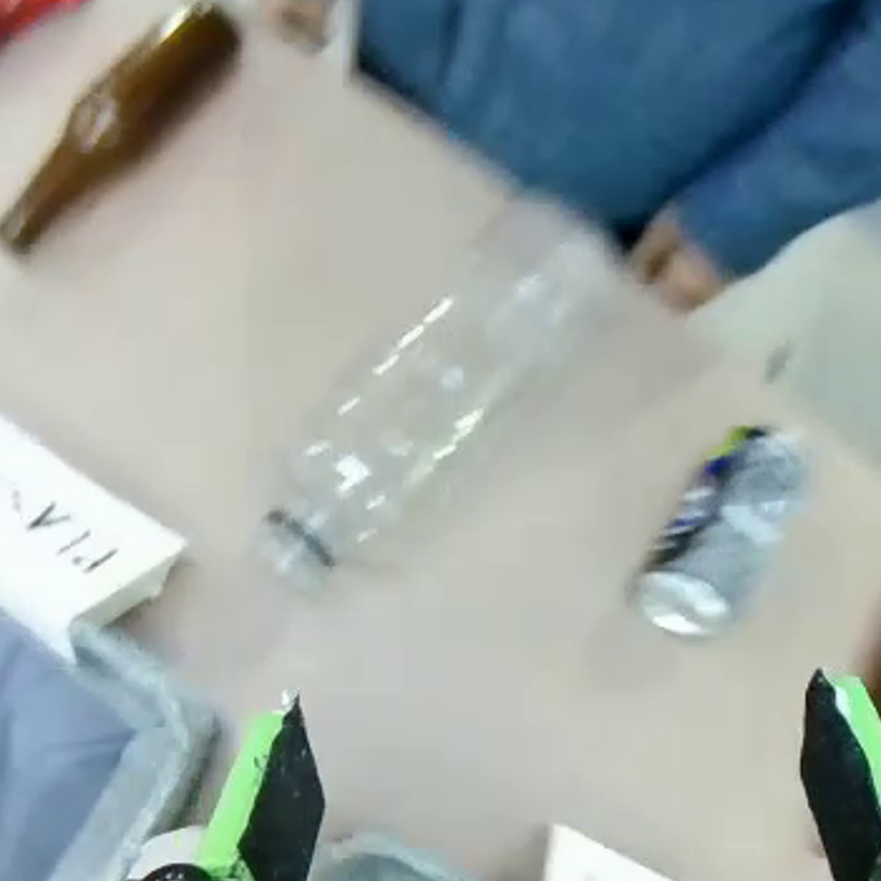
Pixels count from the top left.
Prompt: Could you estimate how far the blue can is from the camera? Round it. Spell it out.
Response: forty-six centimetres

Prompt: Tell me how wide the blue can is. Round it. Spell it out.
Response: five centimetres

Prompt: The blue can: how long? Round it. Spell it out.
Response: twelve centimetres

